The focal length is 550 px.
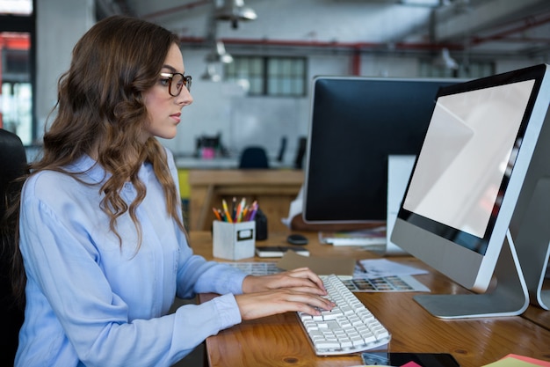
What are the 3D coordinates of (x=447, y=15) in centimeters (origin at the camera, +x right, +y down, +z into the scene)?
(326, -317, 1037)

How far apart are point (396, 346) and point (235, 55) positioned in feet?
36.1

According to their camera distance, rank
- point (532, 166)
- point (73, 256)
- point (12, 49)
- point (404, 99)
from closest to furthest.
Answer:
1. point (73, 256)
2. point (532, 166)
3. point (404, 99)
4. point (12, 49)

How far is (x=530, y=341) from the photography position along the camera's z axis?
35.6 inches

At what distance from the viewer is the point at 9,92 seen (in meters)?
6.69

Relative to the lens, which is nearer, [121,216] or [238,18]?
[121,216]

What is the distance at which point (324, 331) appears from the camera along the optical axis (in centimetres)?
88

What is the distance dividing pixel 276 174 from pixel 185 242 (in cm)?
278

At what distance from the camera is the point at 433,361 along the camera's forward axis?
802mm

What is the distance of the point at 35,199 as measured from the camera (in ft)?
3.03

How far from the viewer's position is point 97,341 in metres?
0.89

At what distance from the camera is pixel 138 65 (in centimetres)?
106

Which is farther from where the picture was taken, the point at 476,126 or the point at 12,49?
the point at 12,49

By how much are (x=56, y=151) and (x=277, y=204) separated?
2749 millimetres

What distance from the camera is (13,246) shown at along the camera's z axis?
106 cm

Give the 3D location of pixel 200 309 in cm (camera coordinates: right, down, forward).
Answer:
(-13, 22, 95)

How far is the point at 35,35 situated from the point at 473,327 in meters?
6.71

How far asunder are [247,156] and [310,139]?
12.9 ft

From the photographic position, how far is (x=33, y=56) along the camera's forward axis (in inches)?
258

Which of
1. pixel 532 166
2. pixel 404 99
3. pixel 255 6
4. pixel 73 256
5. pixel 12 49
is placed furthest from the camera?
pixel 255 6

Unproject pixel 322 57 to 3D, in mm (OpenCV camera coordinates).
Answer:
(998, -2666, 11641)

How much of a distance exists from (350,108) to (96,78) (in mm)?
747

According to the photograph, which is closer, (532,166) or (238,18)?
(532,166)
